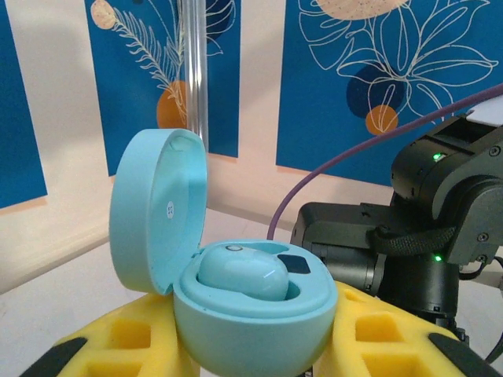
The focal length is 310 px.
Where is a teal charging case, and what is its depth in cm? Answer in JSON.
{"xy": [238, 334], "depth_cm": 5.8}
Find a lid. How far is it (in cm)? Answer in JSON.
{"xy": [158, 206], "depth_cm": 7.9}
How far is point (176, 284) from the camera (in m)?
0.071
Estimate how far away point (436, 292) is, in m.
0.213
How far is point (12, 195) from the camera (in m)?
0.498
